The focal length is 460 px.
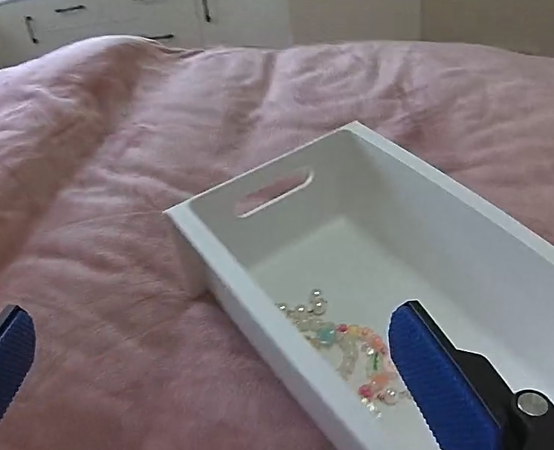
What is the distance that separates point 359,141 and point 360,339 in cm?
16.1

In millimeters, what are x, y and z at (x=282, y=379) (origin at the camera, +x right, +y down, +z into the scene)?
(6, 110, 313)

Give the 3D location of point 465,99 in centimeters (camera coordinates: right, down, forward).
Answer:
(26.3, -16.4, 57.2)

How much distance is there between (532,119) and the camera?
527mm

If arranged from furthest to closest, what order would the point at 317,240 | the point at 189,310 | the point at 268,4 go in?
the point at 268,4 > the point at 317,240 > the point at 189,310

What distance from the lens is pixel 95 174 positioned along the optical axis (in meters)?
0.483

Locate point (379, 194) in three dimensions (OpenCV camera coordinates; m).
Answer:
(0.089, -0.025, 0.385)

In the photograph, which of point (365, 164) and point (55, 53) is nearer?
point (365, 164)

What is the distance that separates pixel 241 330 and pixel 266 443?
0.315 ft

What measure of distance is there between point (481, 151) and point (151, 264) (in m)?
0.380

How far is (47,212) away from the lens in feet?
1.440

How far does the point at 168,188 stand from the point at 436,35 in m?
1.074

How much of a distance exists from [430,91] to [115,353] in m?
0.512

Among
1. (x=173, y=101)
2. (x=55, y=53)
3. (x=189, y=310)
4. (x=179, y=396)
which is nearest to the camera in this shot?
(x=179, y=396)

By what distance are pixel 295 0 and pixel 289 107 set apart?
28.91 inches

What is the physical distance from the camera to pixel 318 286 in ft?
1.264

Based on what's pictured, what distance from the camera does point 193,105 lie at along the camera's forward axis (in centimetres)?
59.8

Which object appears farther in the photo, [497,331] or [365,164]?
[365,164]

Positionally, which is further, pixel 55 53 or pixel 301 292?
pixel 55 53

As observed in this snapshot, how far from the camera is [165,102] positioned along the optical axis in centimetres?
60.7

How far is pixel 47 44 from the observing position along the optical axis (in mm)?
1643

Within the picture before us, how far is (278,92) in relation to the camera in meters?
0.640

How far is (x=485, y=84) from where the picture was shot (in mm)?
599
